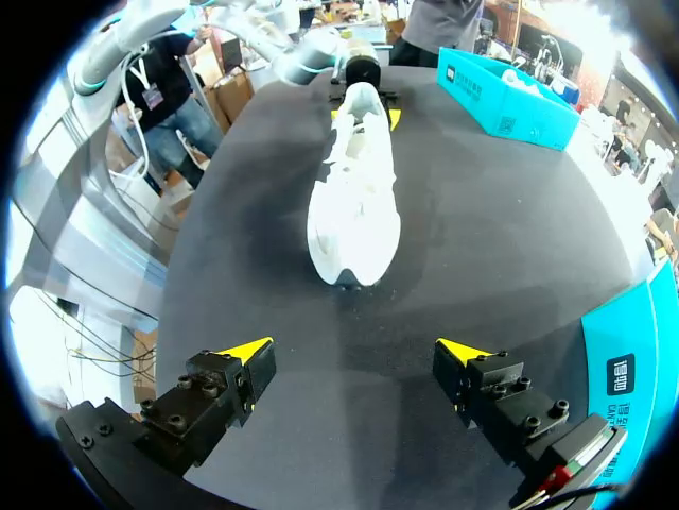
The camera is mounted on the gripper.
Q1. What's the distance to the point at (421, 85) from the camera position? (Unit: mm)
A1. 516 mm

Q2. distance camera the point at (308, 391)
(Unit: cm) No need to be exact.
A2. 20 cm

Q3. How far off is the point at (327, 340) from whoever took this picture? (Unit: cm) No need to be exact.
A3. 23 cm

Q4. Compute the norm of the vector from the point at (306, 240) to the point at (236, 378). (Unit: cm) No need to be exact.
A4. 23 cm

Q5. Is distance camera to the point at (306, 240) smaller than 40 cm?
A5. yes

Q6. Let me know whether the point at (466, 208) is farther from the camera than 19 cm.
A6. yes

